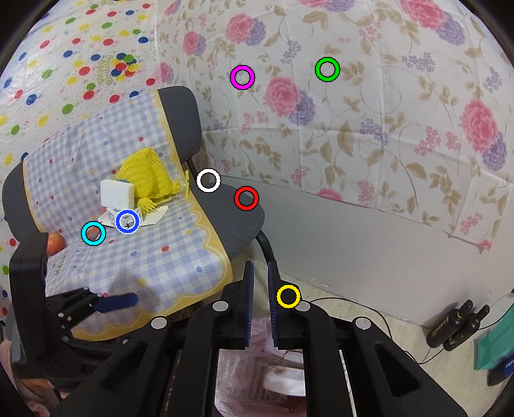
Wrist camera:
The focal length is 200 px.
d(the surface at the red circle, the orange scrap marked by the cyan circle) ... 42.8 cm
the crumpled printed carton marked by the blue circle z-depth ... 39.0 cm
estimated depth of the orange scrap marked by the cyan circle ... 39.4 cm
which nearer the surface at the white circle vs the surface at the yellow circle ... the surface at the yellow circle
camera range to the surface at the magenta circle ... 47.5 cm
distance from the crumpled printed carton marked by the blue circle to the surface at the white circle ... 49.6 cm
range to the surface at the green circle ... 33.4 cm
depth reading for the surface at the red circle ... 43.3 cm
